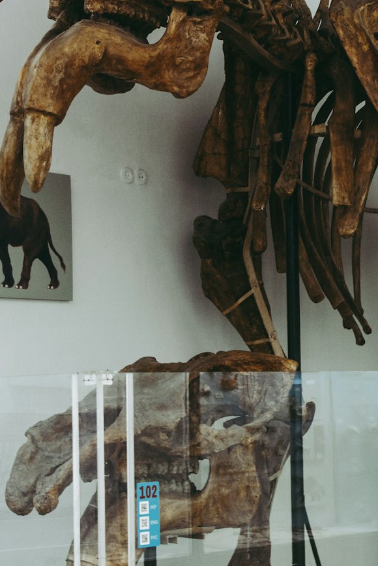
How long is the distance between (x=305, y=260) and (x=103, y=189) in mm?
879

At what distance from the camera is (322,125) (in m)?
3.96

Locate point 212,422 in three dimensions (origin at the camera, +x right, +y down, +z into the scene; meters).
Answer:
(0.05, 0.33, 2.60)

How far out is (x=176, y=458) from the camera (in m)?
2.50

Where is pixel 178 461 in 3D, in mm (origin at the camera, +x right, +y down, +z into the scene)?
(-23, 404, 2500)

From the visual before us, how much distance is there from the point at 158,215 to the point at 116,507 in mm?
2436

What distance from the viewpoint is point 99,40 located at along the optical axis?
2920 millimetres

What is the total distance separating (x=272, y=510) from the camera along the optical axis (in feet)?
9.09

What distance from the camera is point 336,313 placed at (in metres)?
5.34

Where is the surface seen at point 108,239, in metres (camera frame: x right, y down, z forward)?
(-0.33, -0.18, 4.49)

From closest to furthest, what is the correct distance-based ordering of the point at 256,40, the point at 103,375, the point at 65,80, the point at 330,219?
1. the point at 103,375
2. the point at 65,80
3. the point at 256,40
4. the point at 330,219

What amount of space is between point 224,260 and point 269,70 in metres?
0.76

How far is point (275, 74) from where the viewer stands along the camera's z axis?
13.2 ft

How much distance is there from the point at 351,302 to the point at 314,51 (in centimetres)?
96

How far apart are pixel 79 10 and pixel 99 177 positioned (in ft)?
4.71

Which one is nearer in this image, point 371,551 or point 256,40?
point 371,551

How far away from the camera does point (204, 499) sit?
8.39 feet

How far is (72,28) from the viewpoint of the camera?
9.55 feet

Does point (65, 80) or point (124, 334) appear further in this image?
point (124, 334)

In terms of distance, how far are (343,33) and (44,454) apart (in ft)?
6.38

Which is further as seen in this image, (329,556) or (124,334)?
(124,334)

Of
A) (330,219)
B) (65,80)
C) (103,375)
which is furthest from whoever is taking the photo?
(330,219)

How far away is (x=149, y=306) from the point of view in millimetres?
4602
